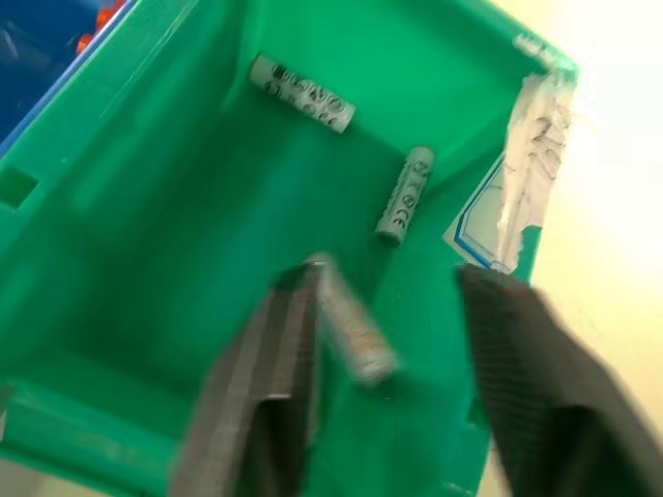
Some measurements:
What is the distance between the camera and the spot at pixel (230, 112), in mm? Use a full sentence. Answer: Along the camera's viewing axis, the spot at pixel (230, 112) is 197 mm out.
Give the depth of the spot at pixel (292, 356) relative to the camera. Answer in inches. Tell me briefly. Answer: The spot at pixel (292, 356) sits 2.5 in from the camera.
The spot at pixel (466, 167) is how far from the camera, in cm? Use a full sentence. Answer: From where the picture was taken, the spot at pixel (466, 167) is about 18.8 cm away.
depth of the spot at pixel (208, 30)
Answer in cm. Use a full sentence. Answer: From the viewpoint of this photo, the spot at pixel (208, 30) is 13.5 cm away.
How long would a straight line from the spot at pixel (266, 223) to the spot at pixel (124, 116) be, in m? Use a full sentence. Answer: The vector from the spot at pixel (266, 223) to the spot at pixel (124, 116) has a length of 0.086 m.
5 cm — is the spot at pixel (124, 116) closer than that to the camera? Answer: nope
